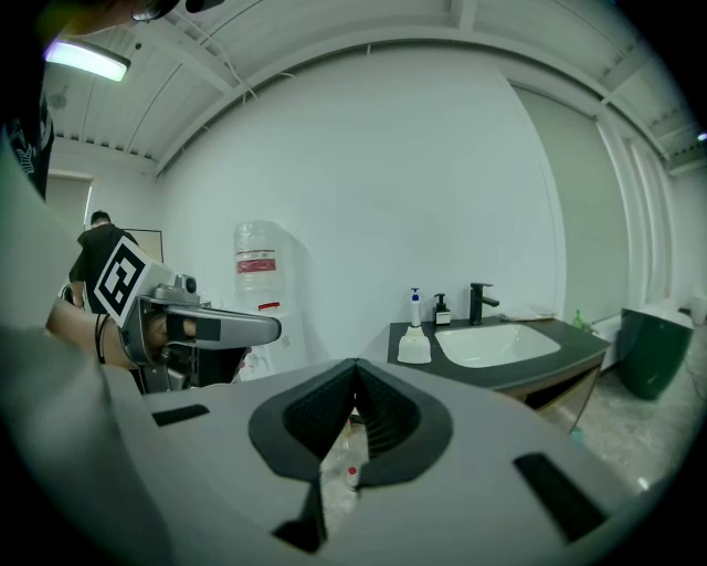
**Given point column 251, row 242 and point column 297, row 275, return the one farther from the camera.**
point column 297, row 275

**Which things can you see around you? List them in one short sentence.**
I can see a sink with a black faucet, a pump bottle, a white-bristled brush-like item, a water dispenser, a dark green tub-like object, a person in the background and gripper jaws.

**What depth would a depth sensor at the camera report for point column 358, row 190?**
roughly 79.6 cm

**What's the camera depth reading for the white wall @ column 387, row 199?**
roughly 76.8 cm

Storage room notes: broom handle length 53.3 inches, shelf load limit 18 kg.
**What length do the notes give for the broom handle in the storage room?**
The notes give the broom handle's length as 53.3 inches.

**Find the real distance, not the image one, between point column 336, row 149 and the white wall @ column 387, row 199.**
roughly 43.2 cm

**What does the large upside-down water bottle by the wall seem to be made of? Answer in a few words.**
Clear plastic

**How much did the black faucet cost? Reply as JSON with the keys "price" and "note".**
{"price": null, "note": "The photo doesn't show what the faucet cost, so I can't tell."}

